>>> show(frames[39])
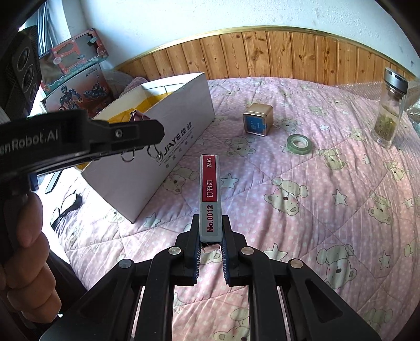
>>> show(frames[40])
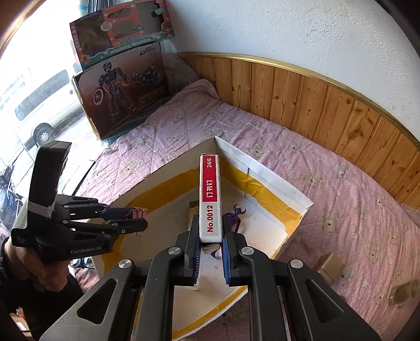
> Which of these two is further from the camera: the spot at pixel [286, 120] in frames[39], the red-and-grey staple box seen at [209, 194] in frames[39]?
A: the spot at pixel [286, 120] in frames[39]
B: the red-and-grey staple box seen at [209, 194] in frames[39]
A
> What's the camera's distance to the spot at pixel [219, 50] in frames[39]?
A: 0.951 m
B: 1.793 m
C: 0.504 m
C
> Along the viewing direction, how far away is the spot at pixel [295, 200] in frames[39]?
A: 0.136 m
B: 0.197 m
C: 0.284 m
B
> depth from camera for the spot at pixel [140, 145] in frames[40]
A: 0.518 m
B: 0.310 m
A
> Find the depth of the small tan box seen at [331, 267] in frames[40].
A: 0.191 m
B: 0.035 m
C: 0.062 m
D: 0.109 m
A
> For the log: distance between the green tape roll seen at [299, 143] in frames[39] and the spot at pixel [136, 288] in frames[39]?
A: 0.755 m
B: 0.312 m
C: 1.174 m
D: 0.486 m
B
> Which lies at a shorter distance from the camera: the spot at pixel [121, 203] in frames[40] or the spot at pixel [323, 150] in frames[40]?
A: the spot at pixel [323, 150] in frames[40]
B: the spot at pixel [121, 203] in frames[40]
B
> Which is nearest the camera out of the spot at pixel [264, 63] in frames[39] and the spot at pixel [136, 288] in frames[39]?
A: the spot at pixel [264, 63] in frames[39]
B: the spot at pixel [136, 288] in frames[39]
B
